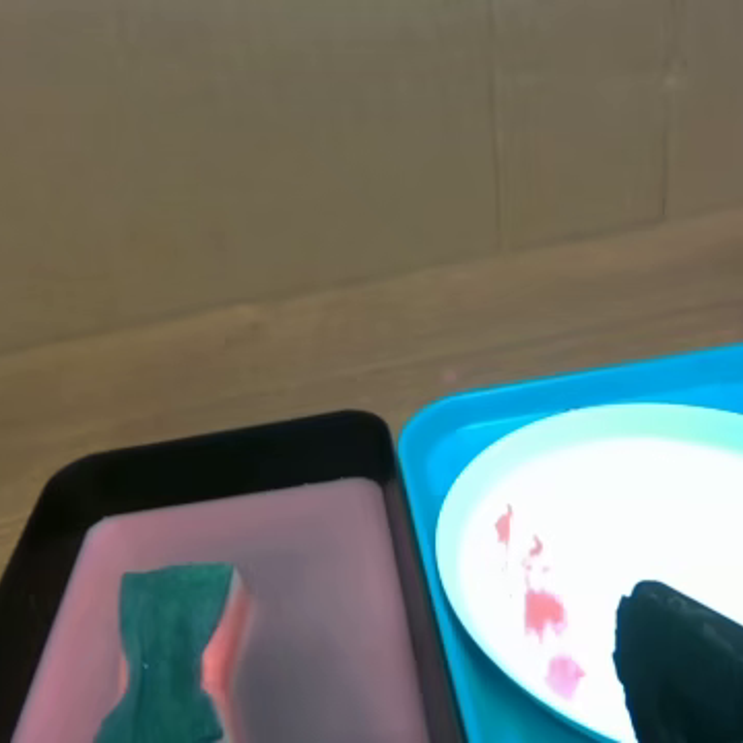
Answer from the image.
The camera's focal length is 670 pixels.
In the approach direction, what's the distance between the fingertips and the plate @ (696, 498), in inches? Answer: 7.2 in more.
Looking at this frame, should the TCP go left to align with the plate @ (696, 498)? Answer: no
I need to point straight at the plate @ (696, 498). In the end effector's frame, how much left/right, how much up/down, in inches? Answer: Go 7.5 in to the right and 4.6 in down.
